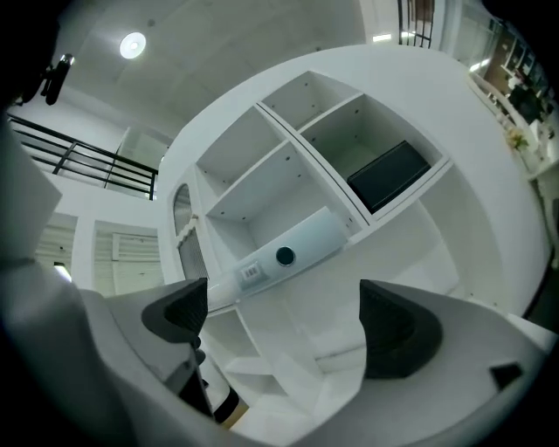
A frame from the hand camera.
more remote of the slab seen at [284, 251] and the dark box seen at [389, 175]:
the dark box
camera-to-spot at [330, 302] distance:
0.46 m
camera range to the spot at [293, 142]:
0.34 m
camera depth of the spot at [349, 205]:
0.26 m
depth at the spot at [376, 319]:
0.07 m
